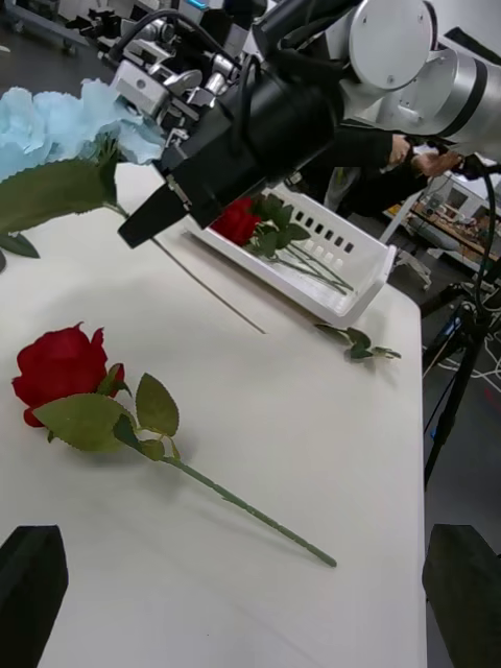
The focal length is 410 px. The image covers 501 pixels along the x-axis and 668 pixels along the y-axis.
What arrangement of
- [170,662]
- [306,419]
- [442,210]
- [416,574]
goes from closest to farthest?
[170,662] < [416,574] < [306,419] < [442,210]

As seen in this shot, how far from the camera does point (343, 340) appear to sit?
0.690m

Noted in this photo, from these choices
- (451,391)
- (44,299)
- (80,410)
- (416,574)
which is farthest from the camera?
(451,391)

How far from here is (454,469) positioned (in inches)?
75.20

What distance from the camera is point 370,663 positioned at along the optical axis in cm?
30.6

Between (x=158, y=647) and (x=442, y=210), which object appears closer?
(x=158, y=647)

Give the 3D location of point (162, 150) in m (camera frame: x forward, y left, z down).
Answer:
(0.326, 0.069, -0.147)

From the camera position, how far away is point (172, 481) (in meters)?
0.350

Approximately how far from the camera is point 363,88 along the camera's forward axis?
310mm

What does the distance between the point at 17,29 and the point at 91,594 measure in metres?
5.994

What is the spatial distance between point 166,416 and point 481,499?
196.2cm

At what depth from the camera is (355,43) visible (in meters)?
0.291

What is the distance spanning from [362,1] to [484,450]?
2.334 metres

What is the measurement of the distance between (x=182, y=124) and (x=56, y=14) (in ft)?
20.296

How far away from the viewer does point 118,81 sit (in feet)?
1.026

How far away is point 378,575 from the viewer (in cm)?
36.8

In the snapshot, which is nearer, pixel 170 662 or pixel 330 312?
pixel 170 662

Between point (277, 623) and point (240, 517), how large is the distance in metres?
0.082

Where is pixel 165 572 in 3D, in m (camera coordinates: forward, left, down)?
(0.292, 0.059, 0.171)

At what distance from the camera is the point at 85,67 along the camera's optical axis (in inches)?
181.27

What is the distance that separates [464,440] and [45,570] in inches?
94.71

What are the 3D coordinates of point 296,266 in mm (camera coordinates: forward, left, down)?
(811, -96, -134)

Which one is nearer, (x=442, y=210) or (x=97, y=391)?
(x=97, y=391)
